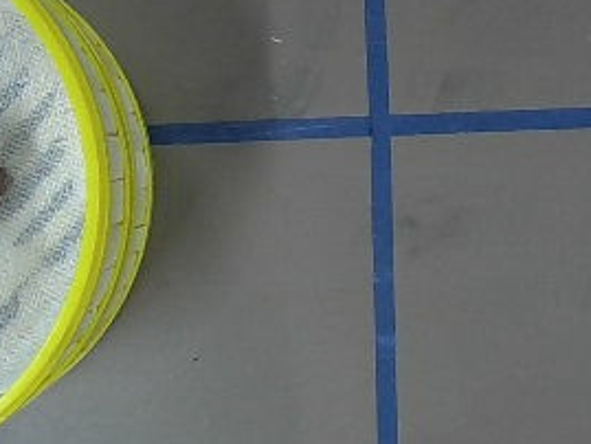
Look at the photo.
What's the distance to the point at (104, 425) from the camera position?
Answer: ~49.8 centimetres
Would you say the point at (231, 267) sits under 90 centimetres away from the camera? Yes or no?
Answer: yes
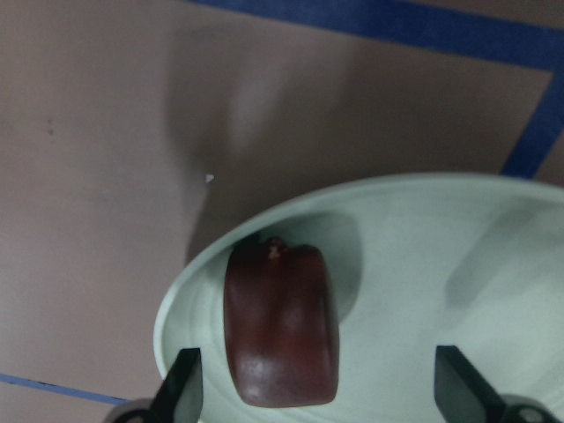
What's the distance to the point at (234, 75) from the camera position?
Answer: ~11.4 centimetres
Would you say the point at (230, 325) sits under 9 centimetres away from the camera? Yes or no?
Answer: no
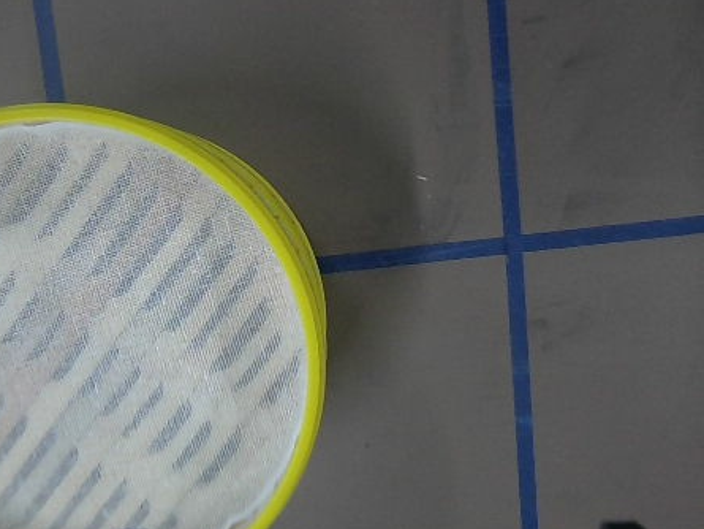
What's the distance to the point at (420, 87) from the camera position?
Answer: ~40.1 centimetres
Would you say the point at (317, 461) sits under 90 centimetres away from the camera? Yes or no?
Answer: yes
